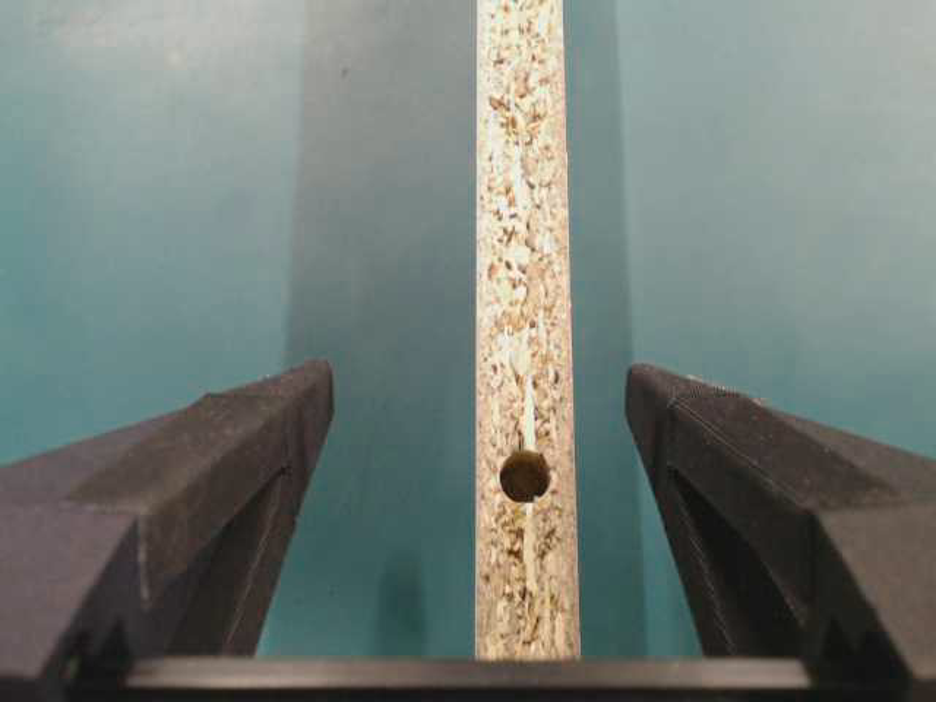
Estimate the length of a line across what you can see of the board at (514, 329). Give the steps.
True size ≈ 1.5 cm
Opposite edges: (476, 329), (571, 329)
Size in pixels = 571 - 476 = 95 px
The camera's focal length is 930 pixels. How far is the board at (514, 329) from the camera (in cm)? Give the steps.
Depth = focal length * true size / size in pixels = 930 * 1.5 / 95 = 14.7 cm
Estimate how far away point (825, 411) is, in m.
0.192
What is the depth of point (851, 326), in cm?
19.7
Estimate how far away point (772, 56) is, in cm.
21.5
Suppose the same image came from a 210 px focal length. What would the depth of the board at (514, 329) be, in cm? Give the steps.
Depth = focal length * true size / size in pixels = 210 * 1.5 / 95 = 3.3 cm
